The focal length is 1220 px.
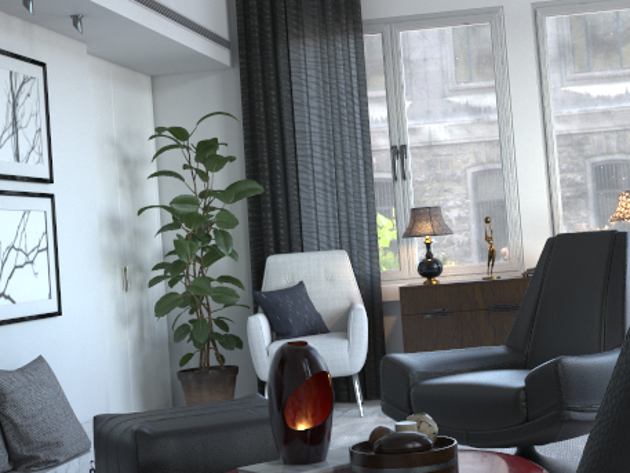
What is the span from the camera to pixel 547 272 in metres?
4.44

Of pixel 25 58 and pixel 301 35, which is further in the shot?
pixel 301 35

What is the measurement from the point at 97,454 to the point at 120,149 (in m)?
2.94

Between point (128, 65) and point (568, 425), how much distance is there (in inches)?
147

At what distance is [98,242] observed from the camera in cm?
585

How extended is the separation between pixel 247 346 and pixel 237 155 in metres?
1.07

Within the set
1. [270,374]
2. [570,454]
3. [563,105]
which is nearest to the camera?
[270,374]

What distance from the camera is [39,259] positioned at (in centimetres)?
518

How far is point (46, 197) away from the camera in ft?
17.3

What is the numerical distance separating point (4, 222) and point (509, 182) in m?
2.84

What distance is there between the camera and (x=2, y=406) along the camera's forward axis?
14.2 feet

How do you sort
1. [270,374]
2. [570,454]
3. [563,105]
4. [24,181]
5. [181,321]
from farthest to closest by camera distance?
[181,321]
[563,105]
[24,181]
[570,454]
[270,374]

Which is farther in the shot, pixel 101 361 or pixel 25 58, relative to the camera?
pixel 101 361

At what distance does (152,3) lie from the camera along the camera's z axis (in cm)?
573

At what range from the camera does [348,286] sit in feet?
21.4

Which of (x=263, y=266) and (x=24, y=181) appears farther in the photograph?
(x=263, y=266)

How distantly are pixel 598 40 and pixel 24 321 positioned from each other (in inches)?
133

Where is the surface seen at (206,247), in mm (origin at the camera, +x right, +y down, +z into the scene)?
(-559, 54, 6413)

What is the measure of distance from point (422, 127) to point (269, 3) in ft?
3.57

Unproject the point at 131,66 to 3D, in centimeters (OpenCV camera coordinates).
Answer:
(-98, -91, 664)

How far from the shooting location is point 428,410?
13.3ft

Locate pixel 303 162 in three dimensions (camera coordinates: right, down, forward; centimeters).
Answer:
(-6, -41, 672)

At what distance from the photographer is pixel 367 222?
21.8 ft
